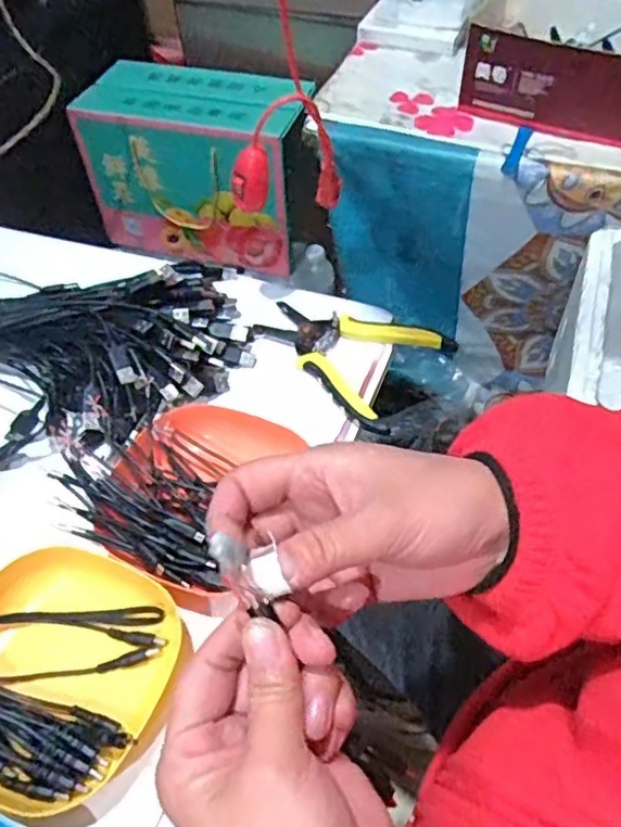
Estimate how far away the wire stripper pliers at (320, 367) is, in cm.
56.0
